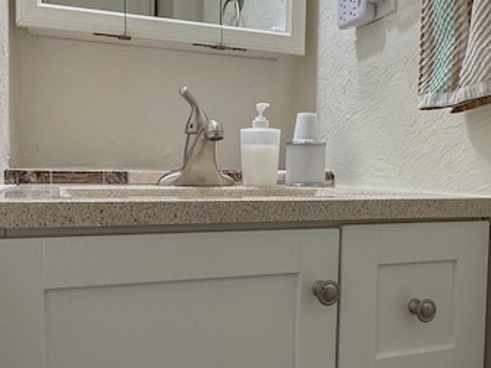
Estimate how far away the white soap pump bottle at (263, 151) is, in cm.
105.7
